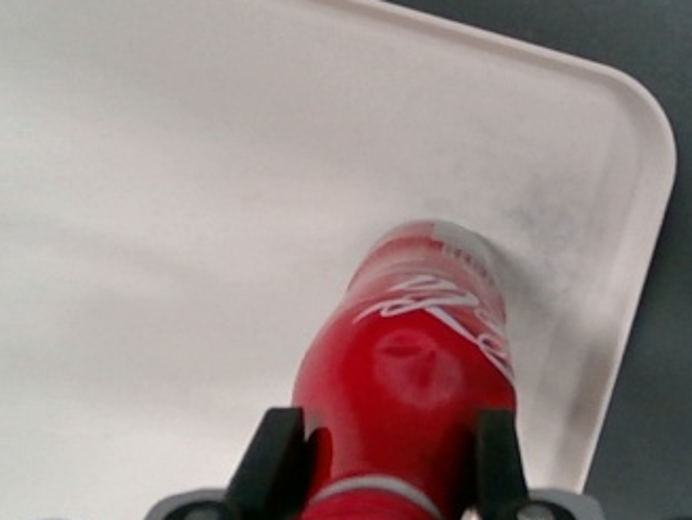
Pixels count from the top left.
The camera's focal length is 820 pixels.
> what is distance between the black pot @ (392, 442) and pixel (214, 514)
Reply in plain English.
I can't answer that: there isn't a black pot in the photo.
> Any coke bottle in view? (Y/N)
Y
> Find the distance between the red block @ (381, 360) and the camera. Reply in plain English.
I can't see the red block here.
